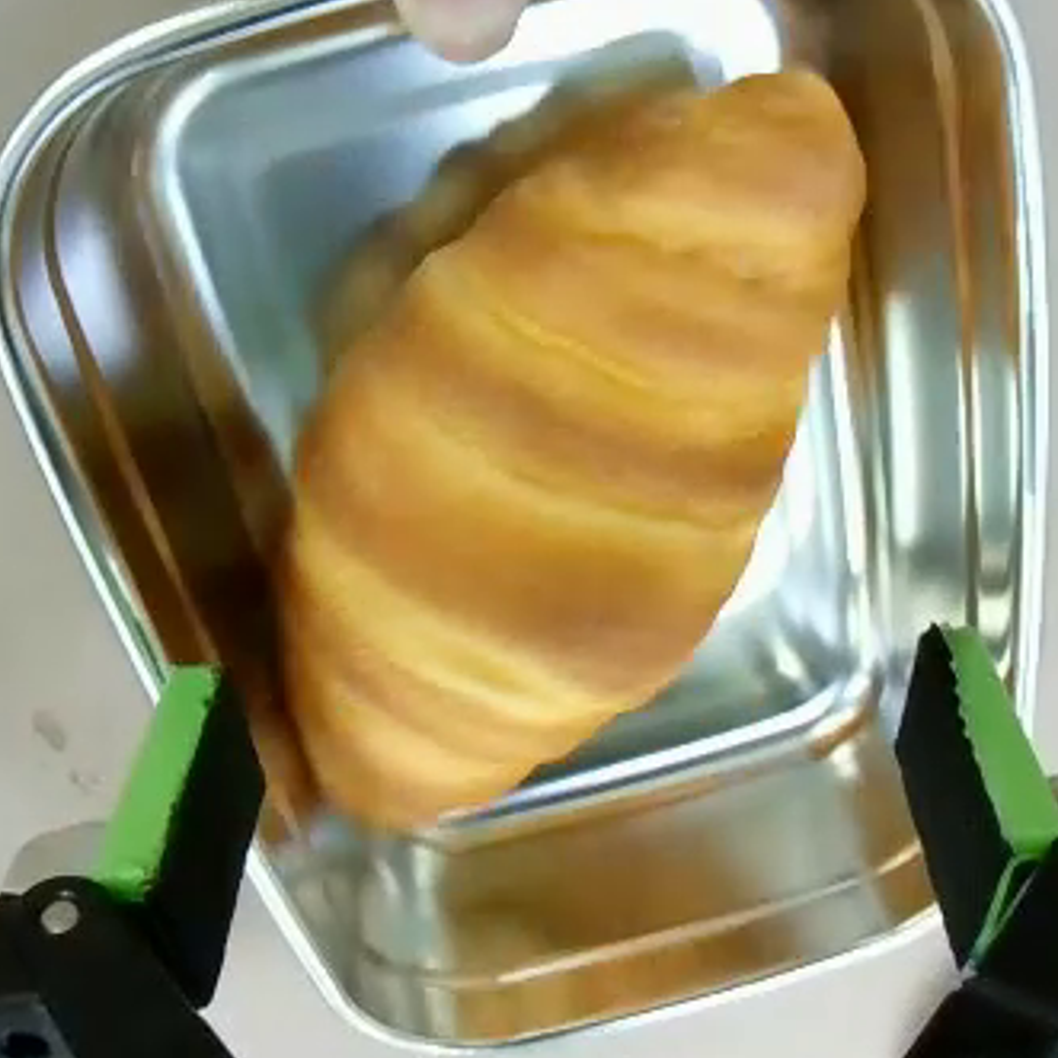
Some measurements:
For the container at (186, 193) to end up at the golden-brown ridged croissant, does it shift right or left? Right
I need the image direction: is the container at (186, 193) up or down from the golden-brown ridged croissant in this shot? Up
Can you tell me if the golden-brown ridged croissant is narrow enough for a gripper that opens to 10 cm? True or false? True
